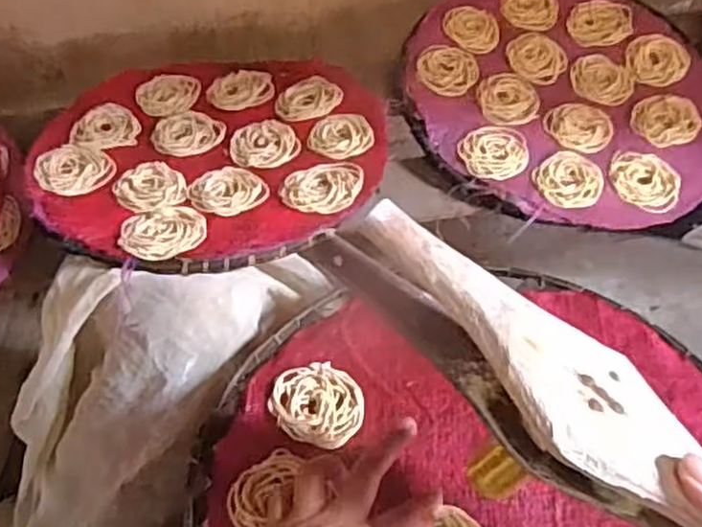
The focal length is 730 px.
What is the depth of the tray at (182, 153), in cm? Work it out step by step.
Edge pixels: (22, 181), (388, 153)
Real size ≈ 37.4 cm
Size in the image = √((388 − 22)² + (181 − 153)²) = 367 px
Distance = focal length × real size / size in the image = 730 × 37.4 / 367 = 74.4 cm
